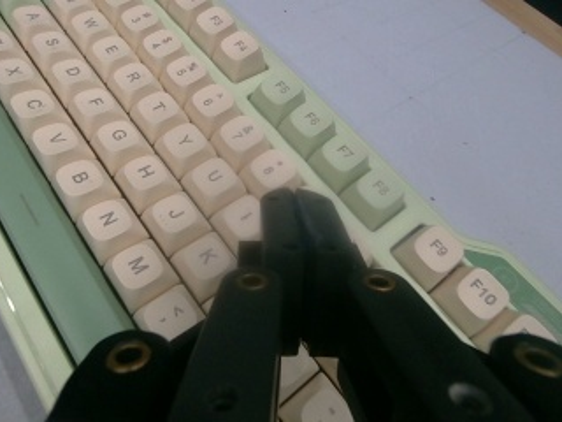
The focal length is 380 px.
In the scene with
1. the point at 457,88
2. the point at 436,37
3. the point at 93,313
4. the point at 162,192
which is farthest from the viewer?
the point at 436,37

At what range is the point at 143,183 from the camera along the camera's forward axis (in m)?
0.127

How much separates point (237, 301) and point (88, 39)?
0.477 feet

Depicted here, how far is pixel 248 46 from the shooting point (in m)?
0.162

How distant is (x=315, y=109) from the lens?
15.1 centimetres

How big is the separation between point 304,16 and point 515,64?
154mm

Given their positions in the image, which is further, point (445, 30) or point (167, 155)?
point (445, 30)

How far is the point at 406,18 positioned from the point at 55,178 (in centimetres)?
26.1

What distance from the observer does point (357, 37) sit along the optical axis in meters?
0.253

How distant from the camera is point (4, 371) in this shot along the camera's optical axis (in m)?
0.115

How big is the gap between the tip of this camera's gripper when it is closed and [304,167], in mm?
43

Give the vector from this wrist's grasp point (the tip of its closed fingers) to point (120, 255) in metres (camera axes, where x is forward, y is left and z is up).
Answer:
(0.000, 0.052, -0.005)

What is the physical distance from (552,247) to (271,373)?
198 millimetres

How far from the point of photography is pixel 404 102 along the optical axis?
22.9 centimetres

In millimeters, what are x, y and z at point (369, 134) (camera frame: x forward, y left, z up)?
(210, -48, 41)

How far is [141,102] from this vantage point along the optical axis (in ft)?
0.471

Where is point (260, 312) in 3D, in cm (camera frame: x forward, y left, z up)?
(6.5, 0.4, -1.7)

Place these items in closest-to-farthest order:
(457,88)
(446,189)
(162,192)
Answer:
(162,192)
(446,189)
(457,88)

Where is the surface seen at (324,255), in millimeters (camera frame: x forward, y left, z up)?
(80, -9, -9)

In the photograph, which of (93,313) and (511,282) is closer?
(93,313)

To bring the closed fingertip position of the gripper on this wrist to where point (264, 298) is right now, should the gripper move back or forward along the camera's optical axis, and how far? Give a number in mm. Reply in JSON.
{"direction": "back", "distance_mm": 44}

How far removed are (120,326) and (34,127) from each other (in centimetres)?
7.9

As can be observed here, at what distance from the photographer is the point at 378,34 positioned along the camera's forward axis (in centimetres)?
26.1

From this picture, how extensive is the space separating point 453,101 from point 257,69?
138 mm

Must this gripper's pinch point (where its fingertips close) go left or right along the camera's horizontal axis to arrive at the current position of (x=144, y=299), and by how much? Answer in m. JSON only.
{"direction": "left", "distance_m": 0.043}

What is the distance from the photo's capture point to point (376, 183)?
140 mm

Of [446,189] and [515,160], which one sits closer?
[446,189]
